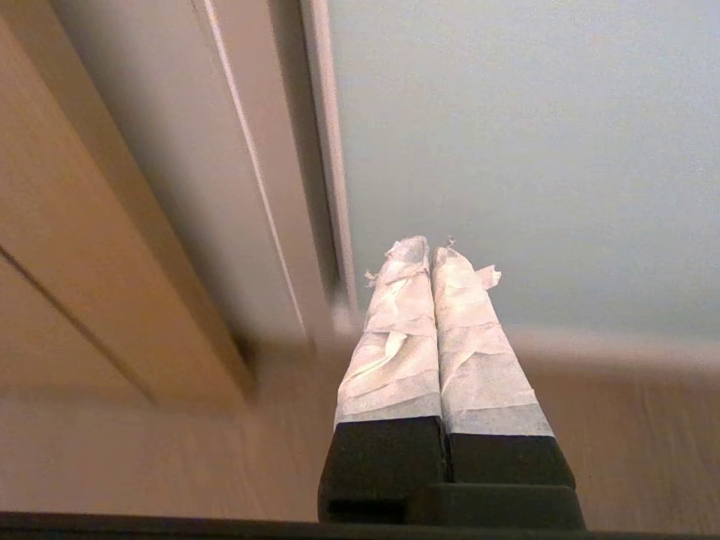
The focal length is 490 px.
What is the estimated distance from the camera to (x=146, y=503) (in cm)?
70.7

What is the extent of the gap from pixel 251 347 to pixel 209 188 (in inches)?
14.20

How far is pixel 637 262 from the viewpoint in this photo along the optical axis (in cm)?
59.5

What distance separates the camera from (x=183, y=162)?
1.686 feet

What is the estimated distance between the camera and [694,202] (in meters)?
0.51

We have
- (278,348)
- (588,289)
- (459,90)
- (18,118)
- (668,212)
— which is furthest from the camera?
(278,348)

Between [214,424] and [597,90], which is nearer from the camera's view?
[597,90]

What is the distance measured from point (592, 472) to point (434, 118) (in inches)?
22.45

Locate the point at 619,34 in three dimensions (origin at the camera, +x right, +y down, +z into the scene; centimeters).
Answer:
(20.4, -18.5, 37.6)

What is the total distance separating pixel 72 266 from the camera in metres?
0.50

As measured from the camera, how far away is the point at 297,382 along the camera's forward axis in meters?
0.81

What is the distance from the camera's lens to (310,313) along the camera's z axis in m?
0.76

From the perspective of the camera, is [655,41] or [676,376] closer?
[655,41]

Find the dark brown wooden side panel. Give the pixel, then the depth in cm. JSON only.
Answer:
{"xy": [48, 224], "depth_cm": 44.6}

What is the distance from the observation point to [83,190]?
1.332 feet

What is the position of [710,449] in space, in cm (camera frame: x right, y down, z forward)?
(53.1, 27.2, 70.9)

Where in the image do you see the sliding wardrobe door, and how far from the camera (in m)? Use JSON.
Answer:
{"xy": [595, 150], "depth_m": 0.468}

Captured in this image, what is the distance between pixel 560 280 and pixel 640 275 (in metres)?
0.10

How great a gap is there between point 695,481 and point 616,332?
238 mm
